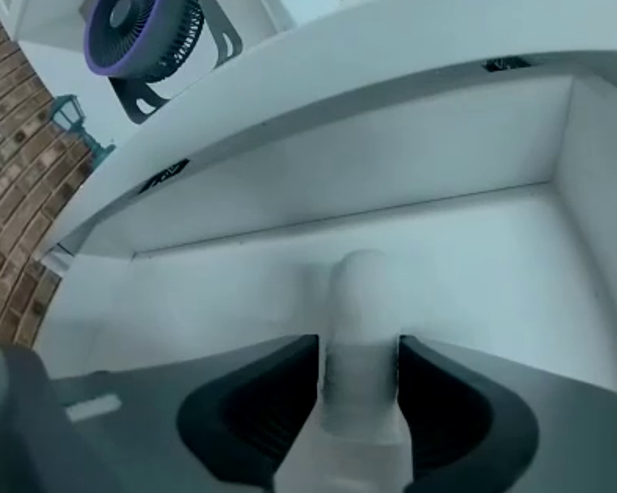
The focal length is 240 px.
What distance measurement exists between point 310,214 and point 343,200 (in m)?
0.032

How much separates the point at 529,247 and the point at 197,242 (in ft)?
1.032

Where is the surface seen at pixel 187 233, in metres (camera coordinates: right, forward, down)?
(-0.129, 0.249, -0.013)

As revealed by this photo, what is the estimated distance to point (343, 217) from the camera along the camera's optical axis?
183mm

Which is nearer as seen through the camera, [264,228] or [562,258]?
[562,258]

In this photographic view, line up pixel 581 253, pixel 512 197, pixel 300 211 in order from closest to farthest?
pixel 581 253
pixel 512 197
pixel 300 211

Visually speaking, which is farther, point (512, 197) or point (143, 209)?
point (143, 209)

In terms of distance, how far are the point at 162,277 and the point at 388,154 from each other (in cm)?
29.9

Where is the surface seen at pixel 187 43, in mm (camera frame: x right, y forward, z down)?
(-153, 214, -226)

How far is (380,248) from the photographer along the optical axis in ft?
0.501

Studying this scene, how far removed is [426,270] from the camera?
128mm

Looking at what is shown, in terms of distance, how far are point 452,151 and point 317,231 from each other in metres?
0.116

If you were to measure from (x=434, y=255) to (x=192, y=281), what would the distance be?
23.2 cm

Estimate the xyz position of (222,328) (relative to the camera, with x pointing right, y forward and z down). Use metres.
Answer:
(-0.071, 0.189, 0.066)

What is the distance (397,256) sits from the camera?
0.468 ft

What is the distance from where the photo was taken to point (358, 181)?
14.4 centimetres

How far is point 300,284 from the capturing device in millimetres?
172

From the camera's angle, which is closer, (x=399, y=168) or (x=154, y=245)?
(x=399, y=168)

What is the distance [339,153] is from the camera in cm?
12.4

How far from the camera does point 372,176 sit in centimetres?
13.8

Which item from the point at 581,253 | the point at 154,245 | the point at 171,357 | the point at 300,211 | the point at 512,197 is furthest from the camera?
the point at 154,245

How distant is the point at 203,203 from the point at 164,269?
16.3cm

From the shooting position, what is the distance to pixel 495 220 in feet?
0.385
